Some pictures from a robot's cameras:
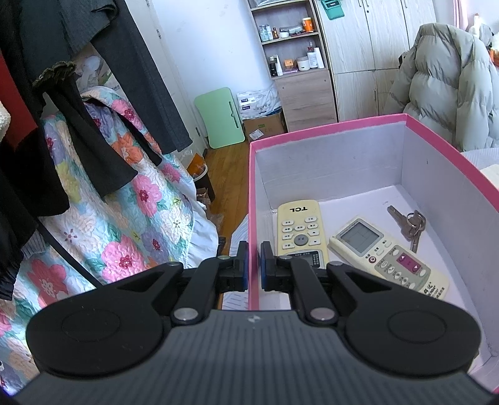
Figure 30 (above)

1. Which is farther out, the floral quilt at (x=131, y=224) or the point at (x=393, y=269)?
floral quilt at (x=131, y=224)
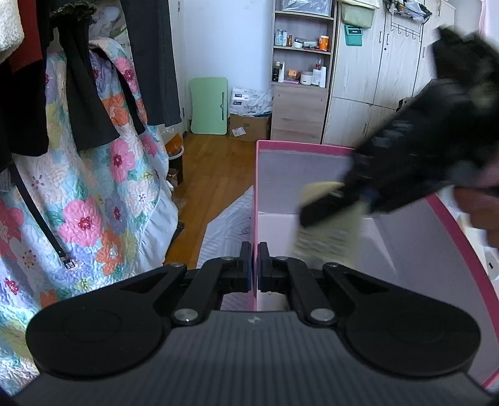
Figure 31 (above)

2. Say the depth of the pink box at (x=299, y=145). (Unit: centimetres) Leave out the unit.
25.2
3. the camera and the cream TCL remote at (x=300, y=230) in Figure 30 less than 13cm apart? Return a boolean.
false
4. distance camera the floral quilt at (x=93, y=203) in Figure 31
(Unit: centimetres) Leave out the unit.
56.1
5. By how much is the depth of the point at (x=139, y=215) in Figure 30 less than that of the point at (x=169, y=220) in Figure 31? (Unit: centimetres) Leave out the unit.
21.4
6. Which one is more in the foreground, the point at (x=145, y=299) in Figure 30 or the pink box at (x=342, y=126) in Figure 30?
point at (x=145, y=299) in Figure 30
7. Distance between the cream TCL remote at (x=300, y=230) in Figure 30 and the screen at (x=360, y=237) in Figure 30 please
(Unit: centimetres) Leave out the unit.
6.9
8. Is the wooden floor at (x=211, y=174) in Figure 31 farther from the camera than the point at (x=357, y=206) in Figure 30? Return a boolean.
true
